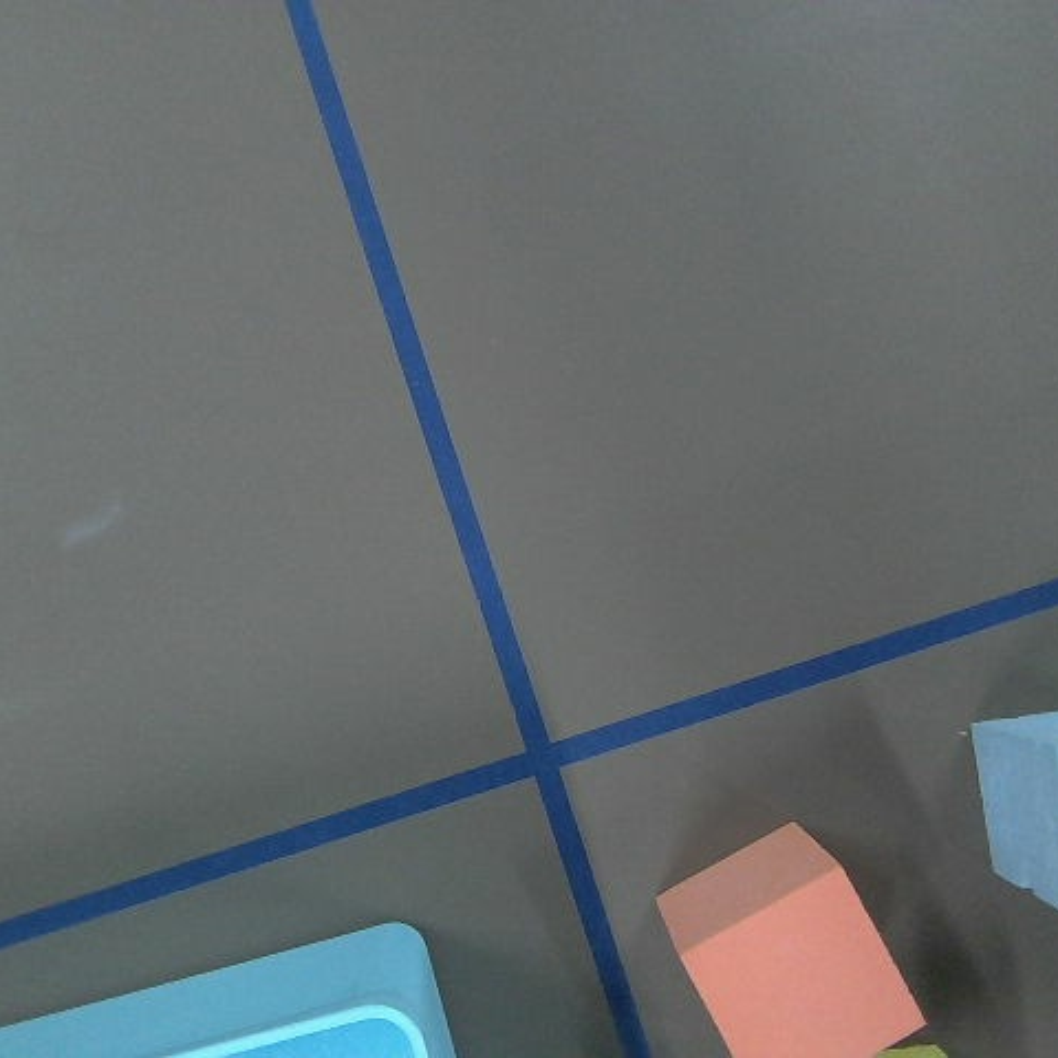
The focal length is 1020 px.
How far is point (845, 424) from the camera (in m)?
0.398
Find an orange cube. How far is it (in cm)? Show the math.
Pixel: (787, 937)
Endpoints: (707, 1007), (869, 918)
Size in pixels = sqrt((869 - 707)**2 + (1007 - 918)**2) = 185 px
Physical size ~ 6.0 cm
Depth = focal length * physical size / size in pixels = 1020 * 6.0 / 185 = 33.1 cm
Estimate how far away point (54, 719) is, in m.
0.396
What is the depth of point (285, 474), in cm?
39.7
